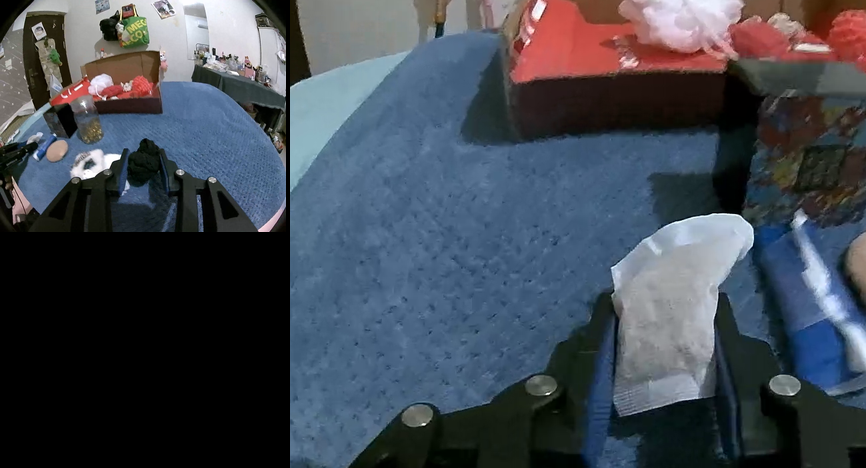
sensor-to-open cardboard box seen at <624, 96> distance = 8.4 in.
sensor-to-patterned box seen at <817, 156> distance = 5.4 in.
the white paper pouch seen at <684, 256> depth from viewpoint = 4.5 in.
